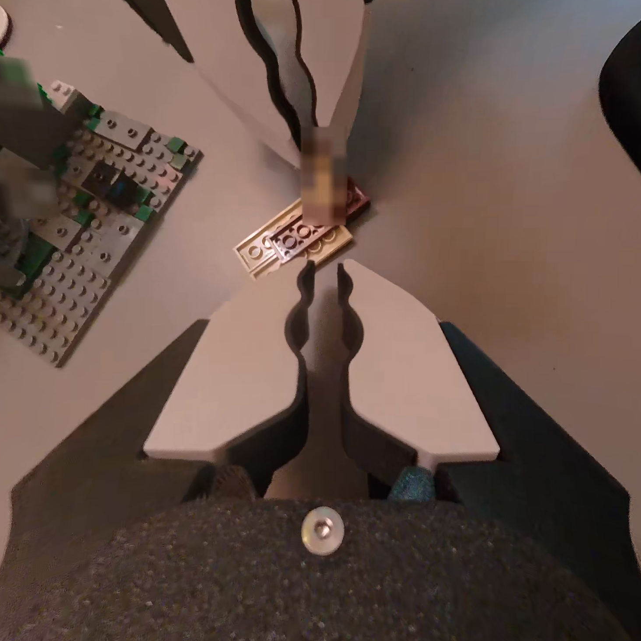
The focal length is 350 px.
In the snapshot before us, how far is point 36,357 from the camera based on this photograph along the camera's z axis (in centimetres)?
17.9

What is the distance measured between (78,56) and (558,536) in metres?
0.32

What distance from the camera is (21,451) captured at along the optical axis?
17.1 centimetres

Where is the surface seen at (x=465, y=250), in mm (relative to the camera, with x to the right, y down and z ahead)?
(63, -31, 148)

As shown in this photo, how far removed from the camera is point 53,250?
0.18 m

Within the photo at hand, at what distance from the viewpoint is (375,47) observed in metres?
0.17

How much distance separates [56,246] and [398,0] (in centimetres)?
22.5

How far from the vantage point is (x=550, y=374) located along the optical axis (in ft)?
0.44

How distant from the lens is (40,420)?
17.2cm

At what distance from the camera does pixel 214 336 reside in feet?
0.29

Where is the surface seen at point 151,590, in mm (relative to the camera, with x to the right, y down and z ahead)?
(-21, 33, 47)

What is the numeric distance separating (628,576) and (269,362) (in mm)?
68

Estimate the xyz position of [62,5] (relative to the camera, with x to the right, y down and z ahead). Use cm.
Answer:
(-17.8, -21.8, 22.7)

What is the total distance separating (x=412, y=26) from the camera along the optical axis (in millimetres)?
172

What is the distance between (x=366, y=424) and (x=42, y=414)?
0.17 m

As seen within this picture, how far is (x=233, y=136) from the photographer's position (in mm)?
181

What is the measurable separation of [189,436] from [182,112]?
0.635 feet

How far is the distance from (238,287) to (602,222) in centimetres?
15.9
